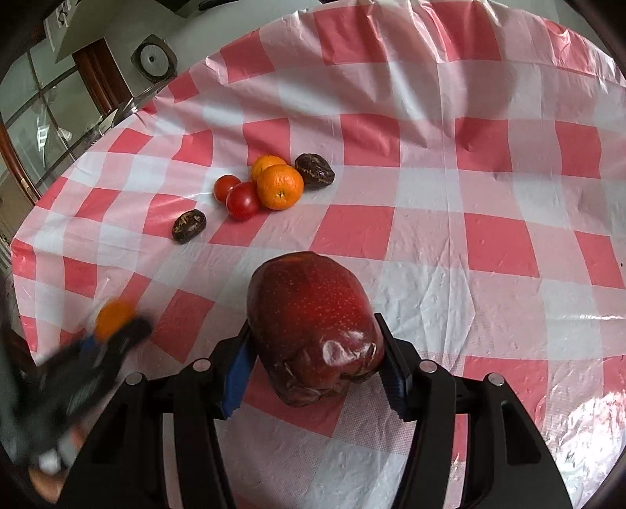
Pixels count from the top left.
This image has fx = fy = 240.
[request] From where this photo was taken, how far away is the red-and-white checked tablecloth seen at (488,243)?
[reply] That's 0.135 metres.
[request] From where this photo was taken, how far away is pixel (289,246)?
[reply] That's 0.187 metres.
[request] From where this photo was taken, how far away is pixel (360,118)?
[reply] That's 0.195 metres.
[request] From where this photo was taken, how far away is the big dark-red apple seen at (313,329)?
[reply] That's 0.078 metres.
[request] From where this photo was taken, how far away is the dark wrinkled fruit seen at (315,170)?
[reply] That's 0.204 metres.
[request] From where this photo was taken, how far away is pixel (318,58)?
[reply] That's 0.153 metres.
